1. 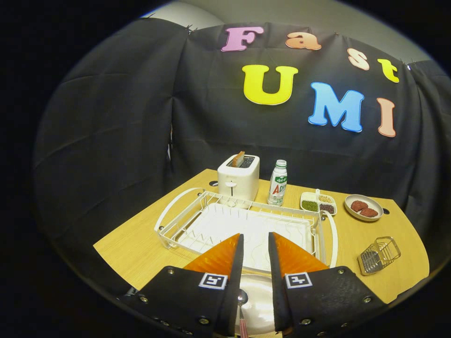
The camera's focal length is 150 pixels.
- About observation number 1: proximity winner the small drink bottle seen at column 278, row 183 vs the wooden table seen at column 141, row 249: The wooden table
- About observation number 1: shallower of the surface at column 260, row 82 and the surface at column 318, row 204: The surface at column 318, row 204
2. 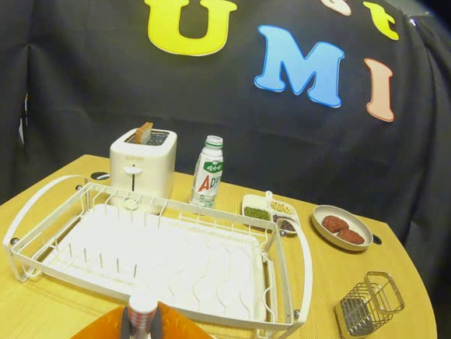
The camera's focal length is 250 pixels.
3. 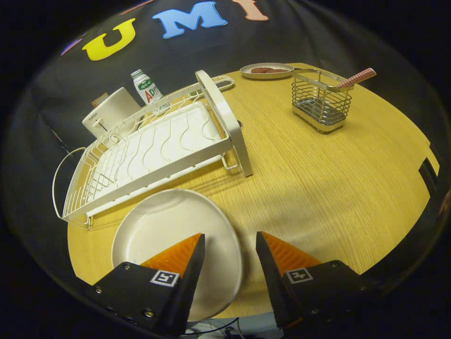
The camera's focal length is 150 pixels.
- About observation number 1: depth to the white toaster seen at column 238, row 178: 18.2 inches
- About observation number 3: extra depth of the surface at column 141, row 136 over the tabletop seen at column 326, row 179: 7.4 inches
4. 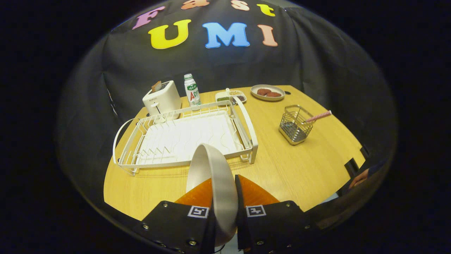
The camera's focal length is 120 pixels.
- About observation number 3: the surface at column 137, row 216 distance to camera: 7.3 inches
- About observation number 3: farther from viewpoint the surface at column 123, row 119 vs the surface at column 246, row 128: The surface at column 123, row 119
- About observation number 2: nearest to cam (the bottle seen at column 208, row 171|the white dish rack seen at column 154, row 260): The white dish rack
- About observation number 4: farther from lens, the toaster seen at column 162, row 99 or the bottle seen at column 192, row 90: The bottle
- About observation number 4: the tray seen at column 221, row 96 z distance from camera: 23.2 inches
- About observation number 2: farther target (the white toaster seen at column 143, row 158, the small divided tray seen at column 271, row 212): The small divided tray
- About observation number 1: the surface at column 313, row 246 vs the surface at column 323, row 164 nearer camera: The surface at column 313, row 246
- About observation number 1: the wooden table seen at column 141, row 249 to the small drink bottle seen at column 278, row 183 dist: 19.3 inches
